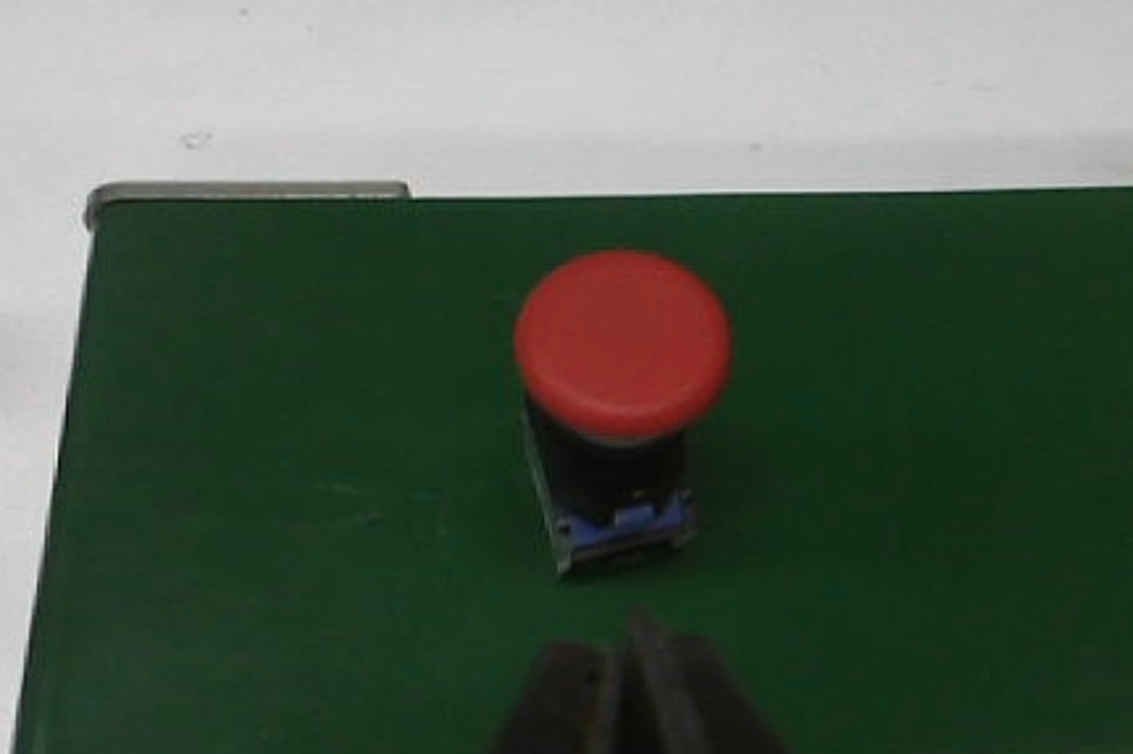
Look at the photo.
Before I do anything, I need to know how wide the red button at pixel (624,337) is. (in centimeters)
Around 3.8 centimeters, I'd say.
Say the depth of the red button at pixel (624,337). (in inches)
It's roughly 9.0 inches from the lens.
